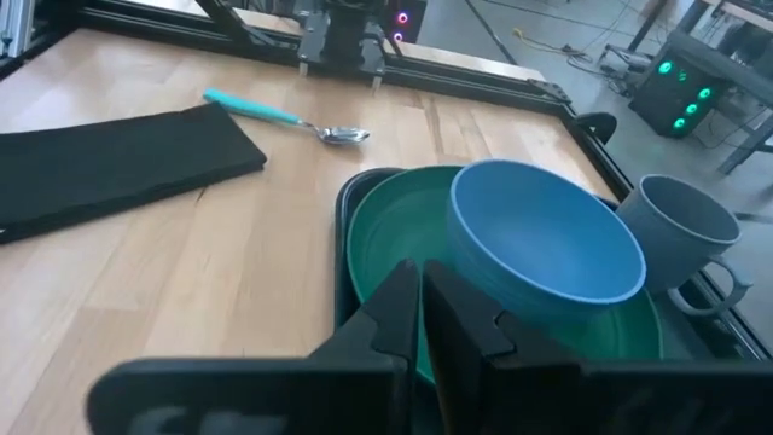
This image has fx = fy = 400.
<question>Which sideways direction, left or right, would not bring the gripper nearer to the grey cup as the camera sees it? Format: JSON</question>
<answer>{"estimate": "left"}</answer>
<question>Is the grey cup in the direction the gripper goes when it moves right in the camera image? Format: JSON</question>
<answer>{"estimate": "yes"}</answer>
<question>Suppose the bowl located at (544, 247) gets flicked horizontally so it crosses the whole picture before leaving. Does it go left or right? Format: JSON</question>
<answer>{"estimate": "left"}</answer>
